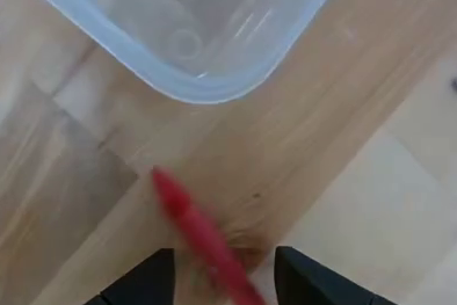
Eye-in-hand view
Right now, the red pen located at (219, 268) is 0.6 centimetres from the gripper tips.
